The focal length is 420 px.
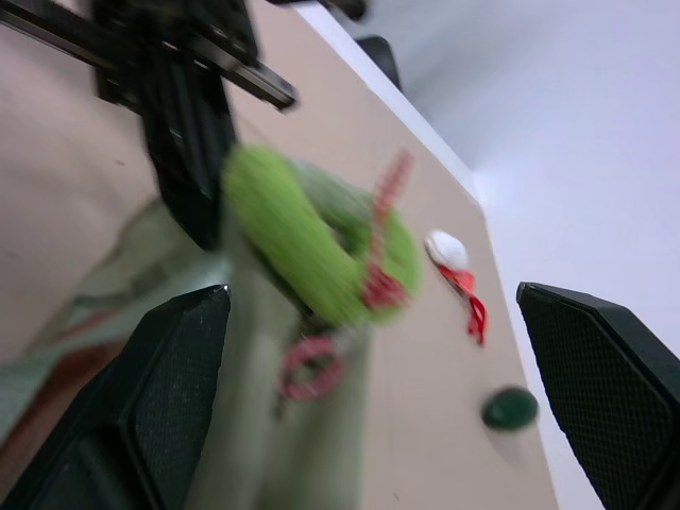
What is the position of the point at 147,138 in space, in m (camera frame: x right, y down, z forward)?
(-0.061, -0.038, 0.135)

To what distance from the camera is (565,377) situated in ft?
0.270

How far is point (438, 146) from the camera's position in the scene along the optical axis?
2.739 ft

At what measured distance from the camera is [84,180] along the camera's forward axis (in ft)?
0.787

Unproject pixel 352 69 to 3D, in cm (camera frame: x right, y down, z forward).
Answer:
(3.0, -29.9, 67.0)

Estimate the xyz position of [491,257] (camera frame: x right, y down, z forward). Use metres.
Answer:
(0.303, 0.004, 0.802)

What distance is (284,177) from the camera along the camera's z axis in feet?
0.377

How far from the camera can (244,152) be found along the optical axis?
0.390 feet

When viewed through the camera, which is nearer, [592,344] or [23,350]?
[592,344]

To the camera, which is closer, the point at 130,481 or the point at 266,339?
the point at 130,481

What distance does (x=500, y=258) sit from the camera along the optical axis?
79.6 cm

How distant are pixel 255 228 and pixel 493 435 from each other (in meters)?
0.485

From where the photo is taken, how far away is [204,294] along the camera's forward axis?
93 mm

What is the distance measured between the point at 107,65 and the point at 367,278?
0.113 m

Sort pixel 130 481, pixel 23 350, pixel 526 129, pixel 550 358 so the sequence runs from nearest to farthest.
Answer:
pixel 130 481, pixel 550 358, pixel 23 350, pixel 526 129

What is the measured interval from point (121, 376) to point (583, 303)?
82 mm

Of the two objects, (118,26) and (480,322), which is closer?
(118,26)

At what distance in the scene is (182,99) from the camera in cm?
13.5

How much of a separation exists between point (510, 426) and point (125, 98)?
1.663ft

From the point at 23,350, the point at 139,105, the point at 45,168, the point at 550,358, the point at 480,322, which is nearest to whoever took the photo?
the point at 550,358

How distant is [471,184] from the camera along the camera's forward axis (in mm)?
880

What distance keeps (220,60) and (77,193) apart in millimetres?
141

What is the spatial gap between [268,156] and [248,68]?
5.4 centimetres
